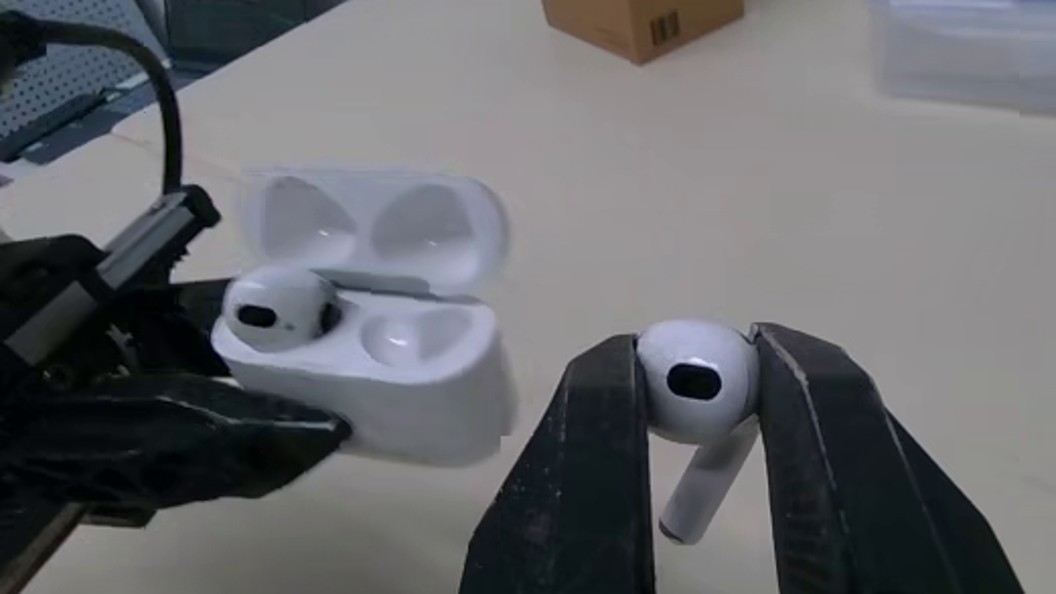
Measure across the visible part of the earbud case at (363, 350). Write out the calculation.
Real size ≈ 5.3 cm
Edges: (361, 453), (369, 171)
Size in pixels = sqrt((369 - 361)^2 + (453 - 171)^2) = 282 px
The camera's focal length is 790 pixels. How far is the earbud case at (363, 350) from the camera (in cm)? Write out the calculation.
Depth = focal length * real size / size in pixels = 790 * 5.3 / 282 = 14.8 cm
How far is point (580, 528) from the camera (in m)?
0.06
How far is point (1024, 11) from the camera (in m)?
0.40
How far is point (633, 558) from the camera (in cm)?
6.0
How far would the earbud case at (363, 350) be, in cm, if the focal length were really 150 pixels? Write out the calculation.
Depth = focal length * real size / size in pixels = 150 * 5.3 / 282 = 2.8 cm
